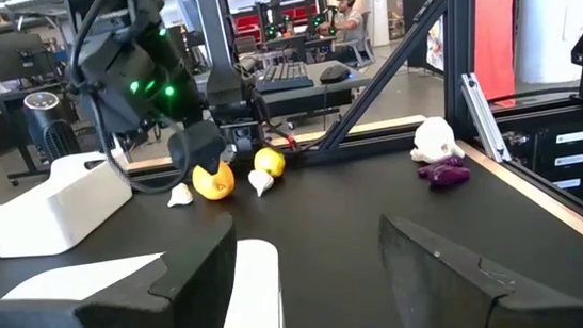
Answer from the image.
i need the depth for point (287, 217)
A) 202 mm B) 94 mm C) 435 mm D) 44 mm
C)
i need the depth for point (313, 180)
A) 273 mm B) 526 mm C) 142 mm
B)
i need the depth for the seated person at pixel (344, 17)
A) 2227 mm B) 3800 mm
B)
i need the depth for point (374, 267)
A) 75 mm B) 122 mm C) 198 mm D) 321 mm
D)
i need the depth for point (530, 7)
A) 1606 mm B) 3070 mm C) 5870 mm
B)
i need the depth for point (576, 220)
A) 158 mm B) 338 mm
B)
